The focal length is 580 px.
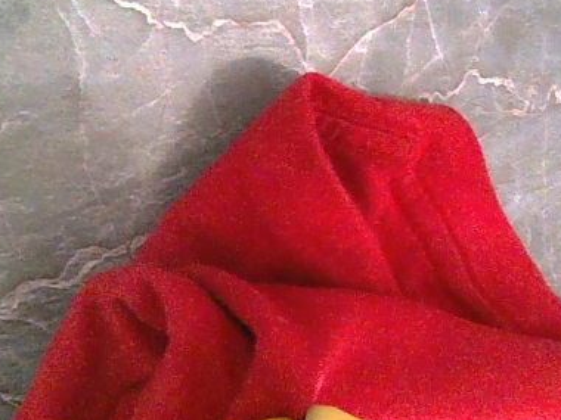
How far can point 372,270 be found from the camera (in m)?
0.13

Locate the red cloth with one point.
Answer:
(396, 255)

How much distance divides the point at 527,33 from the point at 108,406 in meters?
0.14

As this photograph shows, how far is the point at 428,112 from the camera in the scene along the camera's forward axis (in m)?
0.14

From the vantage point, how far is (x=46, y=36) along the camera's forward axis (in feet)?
0.33

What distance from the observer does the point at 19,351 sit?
0.379 feet

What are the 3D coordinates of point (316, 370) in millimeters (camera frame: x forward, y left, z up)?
(96, -6, -27)

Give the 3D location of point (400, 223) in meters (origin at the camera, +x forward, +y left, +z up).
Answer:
(0.151, -0.031, -0.003)

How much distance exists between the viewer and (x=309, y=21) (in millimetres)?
121

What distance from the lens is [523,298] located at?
167mm

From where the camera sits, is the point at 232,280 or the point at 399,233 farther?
the point at 399,233

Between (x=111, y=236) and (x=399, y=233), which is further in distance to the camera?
(x=399, y=233)

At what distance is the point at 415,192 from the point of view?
0.481ft

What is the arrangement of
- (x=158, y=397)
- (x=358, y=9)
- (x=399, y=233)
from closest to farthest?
(x=158, y=397)
(x=358, y=9)
(x=399, y=233)

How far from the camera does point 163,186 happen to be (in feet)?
0.39

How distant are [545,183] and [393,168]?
0.07m
